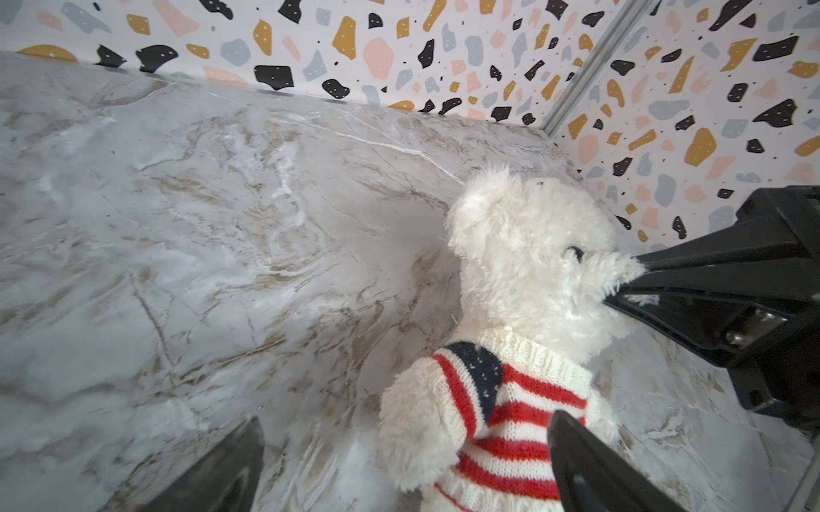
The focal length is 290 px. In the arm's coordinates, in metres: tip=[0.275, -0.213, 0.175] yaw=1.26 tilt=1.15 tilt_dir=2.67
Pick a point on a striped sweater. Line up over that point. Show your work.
Striped sweater: at (502, 381)
Going straight down, the gripper lands at: (330, 479)
Error right in the picture ≈ 0.077 m
Error up in the picture ≈ 0.036 m
Picture right, in the arm's axes = (cos(yaw), sin(yaw)) = (cos(1.26), sin(1.26)) = (0.306, 0.952)
Picture up, in the arm's axes = (-sin(yaw), cos(yaw)) = (-0.952, 0.306)
Move = error right × picture right + error up × picture up = 0.077 × (0.306, 0.952) + 0.036 × (-0.952, 0.306) = (-0.011, 0.084) m
Target = tip + move = (0.275, -0.213) + (-0.011, 0.084) = (0.264, -0.129) m
Distance to move = √((-0.011)² + 0.084²) = 0.085 m
Lined up already (within 0.02 m)? 0.085 ≥ 0.02, so no
